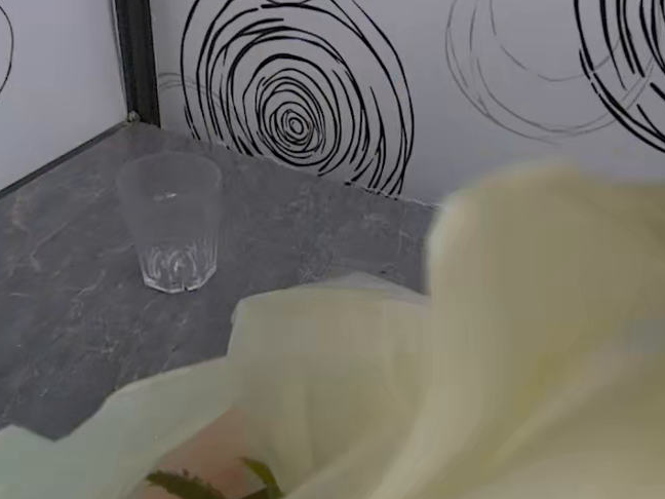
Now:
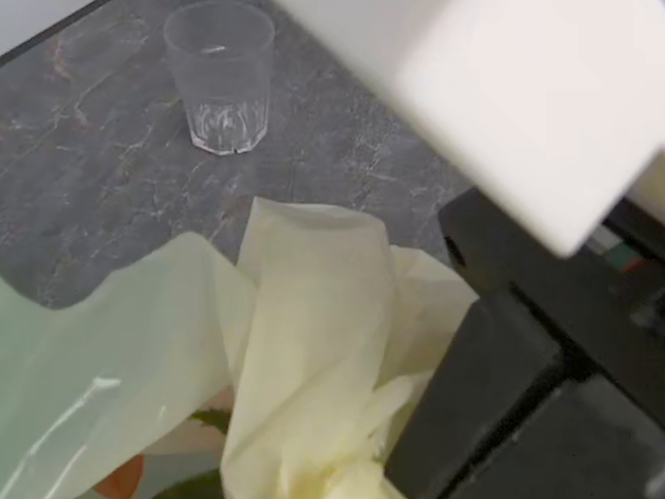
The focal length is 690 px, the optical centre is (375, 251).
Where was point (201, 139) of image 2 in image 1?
[153, 279]
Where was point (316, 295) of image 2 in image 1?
moved
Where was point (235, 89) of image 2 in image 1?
[186, 232]
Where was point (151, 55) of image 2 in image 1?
[105, 206]
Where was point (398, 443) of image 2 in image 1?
moved
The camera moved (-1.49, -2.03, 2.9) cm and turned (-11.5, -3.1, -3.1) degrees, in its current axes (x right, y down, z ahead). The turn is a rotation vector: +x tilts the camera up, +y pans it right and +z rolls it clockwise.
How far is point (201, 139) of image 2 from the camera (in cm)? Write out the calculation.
Match in image 1: (153, 279)
Lens distortion: small, but non-square pixels can throw off triangulation
Estimated depth ≈ 57.2 cm
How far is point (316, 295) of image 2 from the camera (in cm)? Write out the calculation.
Match in image 1: it moved, so can't triangulate
Estimated depth ≈ 13.2 cm
